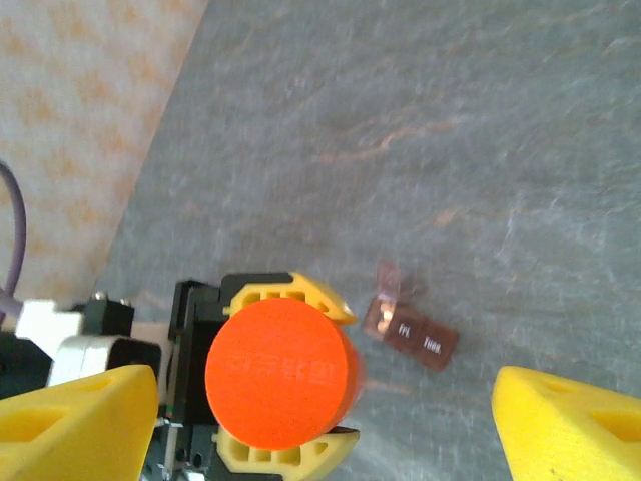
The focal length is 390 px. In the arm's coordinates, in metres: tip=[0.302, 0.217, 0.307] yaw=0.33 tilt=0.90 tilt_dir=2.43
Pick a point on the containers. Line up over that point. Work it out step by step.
Containers: pixel (411, 332)
Spot straight below the gripper: (507, 361)
Gap right in the picture ≈ -0.075 m
Gap up in the picture ≈ 0.026 m
Picture right, in the arm's axes = (cos(yaw), sin(yaw)) = (cos(0.33), sin(0.33)) = (0.946, 0.324)
Picture up, in the arm's axes = (-sin(yaw), cos(yaw)) = (-0.324, 0.946)
Move = gap right × picture right + gap up × picture up = -0.075 × (0.946, 0.324) + 0.026 × (-0.324, 0.946) = (-0.079, 0.000) m
Goal = tip + move = (0.302, 0.217) + (-0.079, 0.000) = (0.223, 0.217) m
Distance to move = √((-0.079)² + 0.000²) = 0.079 m
Already lined up (within 0.02 m)? 0.079 ≥ 0.02, so no
